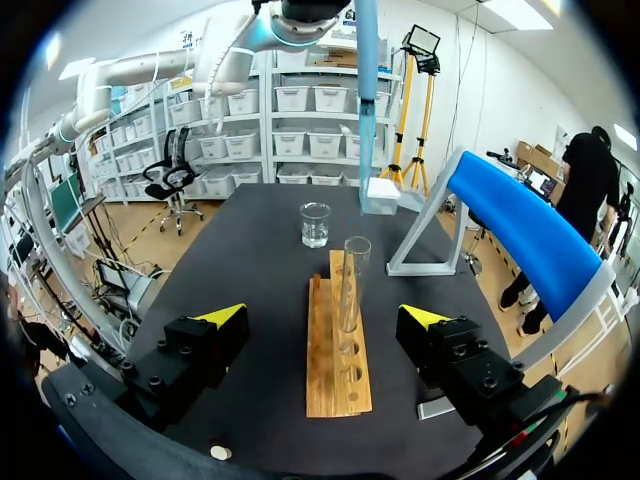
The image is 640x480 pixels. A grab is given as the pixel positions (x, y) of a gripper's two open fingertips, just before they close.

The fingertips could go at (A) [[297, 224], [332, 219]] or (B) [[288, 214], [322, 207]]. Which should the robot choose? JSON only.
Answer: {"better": "A", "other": "misses"}

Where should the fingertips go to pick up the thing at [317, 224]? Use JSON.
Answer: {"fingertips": [[296, 221], [334, 222]]}

